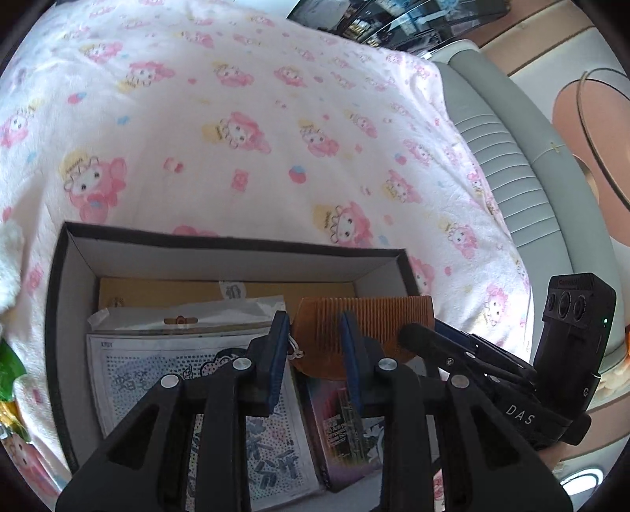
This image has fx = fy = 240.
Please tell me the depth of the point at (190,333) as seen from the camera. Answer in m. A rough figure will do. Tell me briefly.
That's 0.17 m.

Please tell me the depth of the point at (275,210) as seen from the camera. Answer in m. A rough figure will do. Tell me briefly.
That's 0.29 m.

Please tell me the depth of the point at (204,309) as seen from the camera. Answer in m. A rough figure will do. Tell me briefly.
That's 0.19 m.

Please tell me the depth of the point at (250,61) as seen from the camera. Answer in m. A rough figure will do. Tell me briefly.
That's 0.38 m.

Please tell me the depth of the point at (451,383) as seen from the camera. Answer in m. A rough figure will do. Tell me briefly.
That's 0.06 m.

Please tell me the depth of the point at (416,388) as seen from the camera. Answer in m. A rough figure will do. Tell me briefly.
That's 0.07 m.

